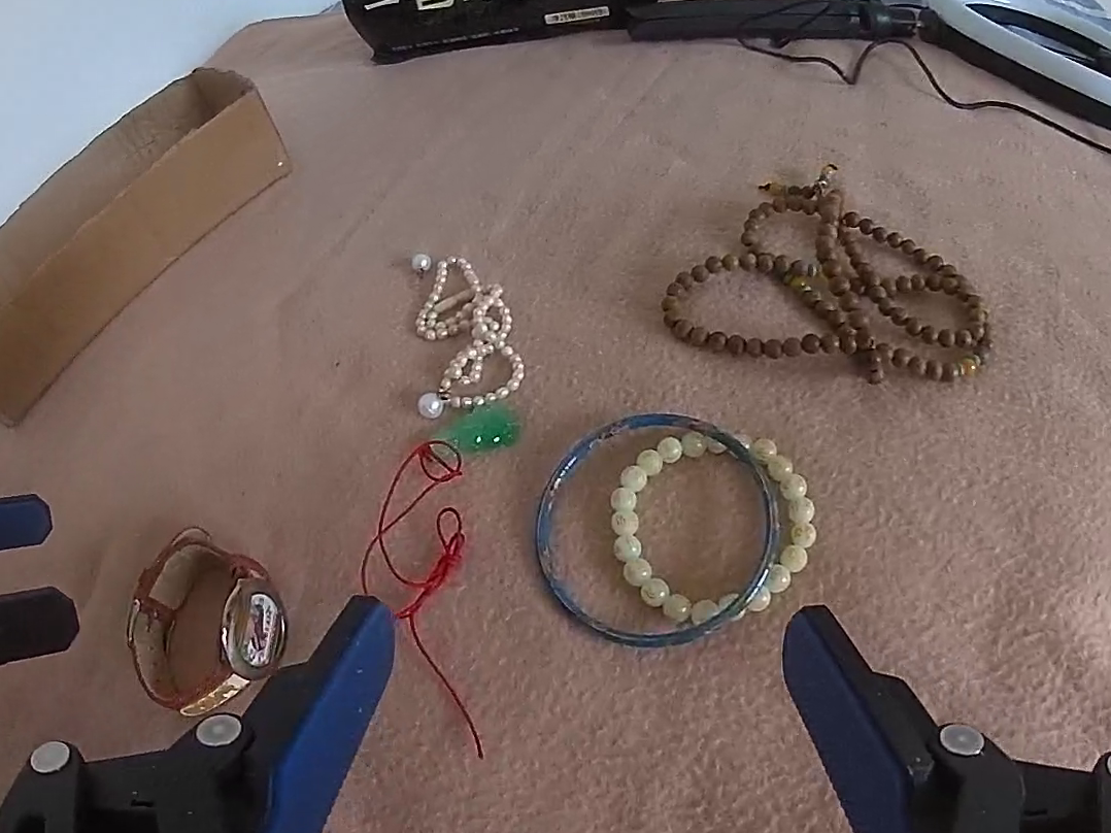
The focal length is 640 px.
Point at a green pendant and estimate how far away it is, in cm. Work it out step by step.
Pixel: (485, 431)
Endpoints: (446, 442), (518, 420)
Size in the image = sqrt((518 - 446)**2 + (442 - 420)**2) = 75 px
True size ~ 2.5 cm
Depth = focal length * true size / size in the image = 640 * 2.5 / 75 = 21.3 cm
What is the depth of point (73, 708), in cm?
17.2
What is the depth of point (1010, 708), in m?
0.133
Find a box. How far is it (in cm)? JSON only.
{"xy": [111, 244], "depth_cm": 27.2}
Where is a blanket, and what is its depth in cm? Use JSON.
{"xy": [1038, 646], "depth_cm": 14.0}
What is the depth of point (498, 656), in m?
0.169
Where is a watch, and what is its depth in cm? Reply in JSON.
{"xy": [203, 627], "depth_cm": 18.3}
